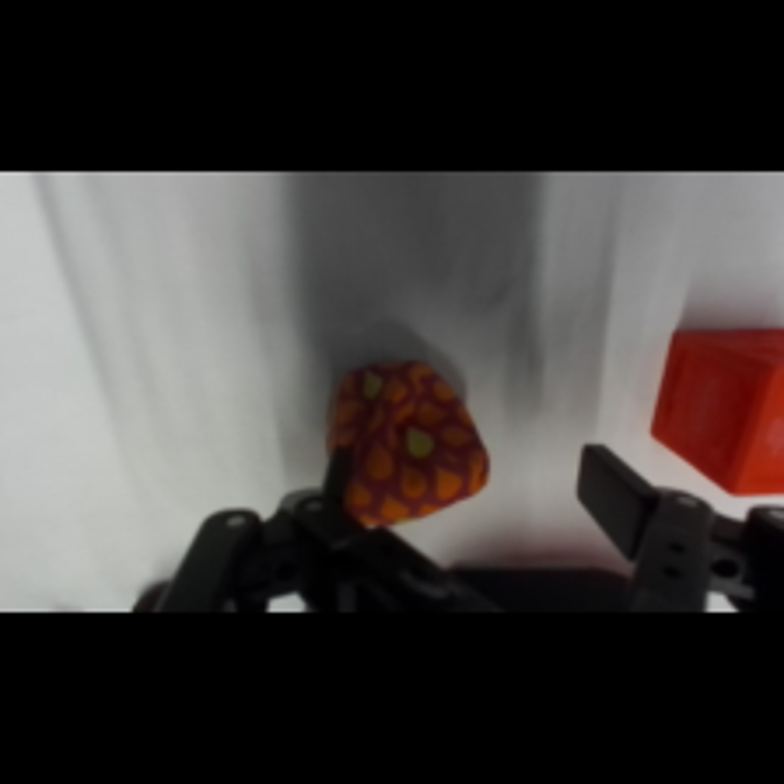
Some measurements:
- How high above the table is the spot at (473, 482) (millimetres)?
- About 53mm.
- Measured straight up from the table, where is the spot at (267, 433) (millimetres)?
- About 0mm.
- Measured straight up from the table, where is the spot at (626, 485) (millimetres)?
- About 90mm.
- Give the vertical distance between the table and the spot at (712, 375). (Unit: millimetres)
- About 26mm.
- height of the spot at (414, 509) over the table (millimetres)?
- About 57mm.
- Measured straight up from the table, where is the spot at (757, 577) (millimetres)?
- About 114mm.
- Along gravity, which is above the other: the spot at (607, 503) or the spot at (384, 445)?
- The spot at (607, 503).
